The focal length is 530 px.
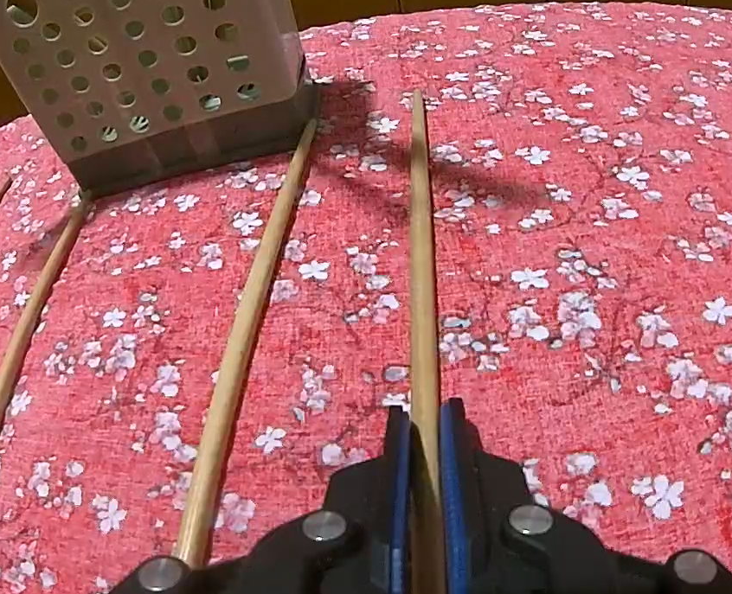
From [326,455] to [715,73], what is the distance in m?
0.260

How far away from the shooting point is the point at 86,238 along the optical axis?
0.739 ft

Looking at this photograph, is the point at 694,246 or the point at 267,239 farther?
the point at 267,239

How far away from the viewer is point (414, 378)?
13.9 centimetres

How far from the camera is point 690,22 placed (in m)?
0.255

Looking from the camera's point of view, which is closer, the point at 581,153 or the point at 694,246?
the point at 694,246

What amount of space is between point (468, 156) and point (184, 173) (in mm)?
131

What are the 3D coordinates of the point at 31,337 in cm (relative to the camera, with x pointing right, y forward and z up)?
(-14.1, 19.0, -1.7)

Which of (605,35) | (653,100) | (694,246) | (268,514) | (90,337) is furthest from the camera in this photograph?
(605,35)

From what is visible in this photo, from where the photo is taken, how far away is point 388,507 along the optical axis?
8.6 cm

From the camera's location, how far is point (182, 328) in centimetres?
17.3

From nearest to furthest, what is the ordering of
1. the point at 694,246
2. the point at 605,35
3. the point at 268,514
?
the point at 268,514 → the point at 694,246 → the point at 605,35

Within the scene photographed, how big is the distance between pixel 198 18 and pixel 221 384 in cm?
13.7

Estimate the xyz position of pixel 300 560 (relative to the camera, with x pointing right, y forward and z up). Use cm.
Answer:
(-1.1, 7.2, -3.9)

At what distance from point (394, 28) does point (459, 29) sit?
41 millimetres

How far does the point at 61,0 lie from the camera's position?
0.162 meters

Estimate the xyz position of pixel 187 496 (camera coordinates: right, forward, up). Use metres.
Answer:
(-0.050, 0.134, -0.054)

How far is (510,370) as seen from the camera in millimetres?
138

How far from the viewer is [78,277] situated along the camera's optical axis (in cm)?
20.7

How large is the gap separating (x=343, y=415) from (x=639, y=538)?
0.082 meters

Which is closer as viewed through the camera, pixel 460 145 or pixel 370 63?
pixel 460 145

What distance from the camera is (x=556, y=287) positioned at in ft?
0.496

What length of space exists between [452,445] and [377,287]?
0.073 m
